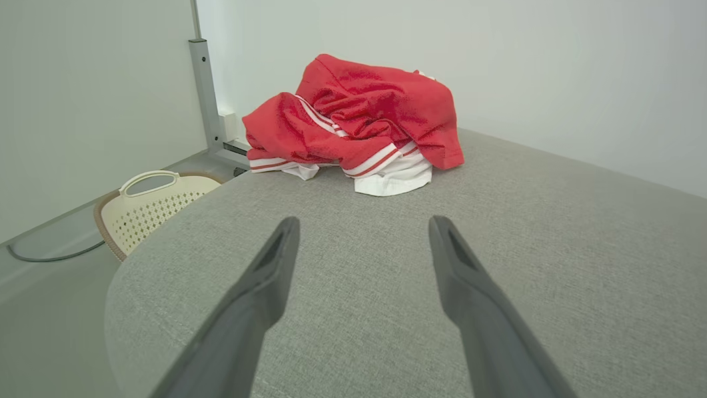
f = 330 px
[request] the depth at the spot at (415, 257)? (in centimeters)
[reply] 25.8 cm
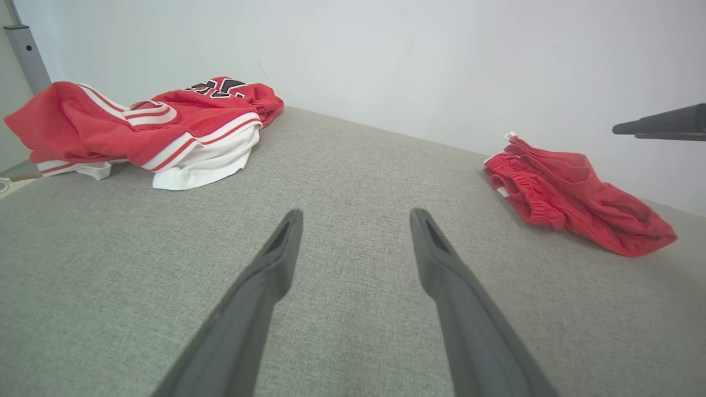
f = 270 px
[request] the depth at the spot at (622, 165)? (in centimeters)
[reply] 57.3 cm
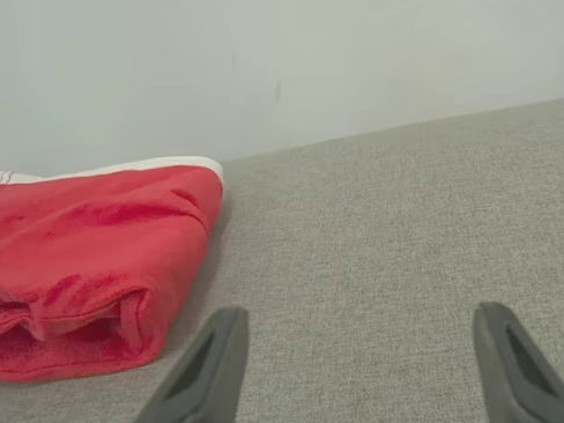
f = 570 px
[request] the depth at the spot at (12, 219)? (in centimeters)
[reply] 33.6 cm
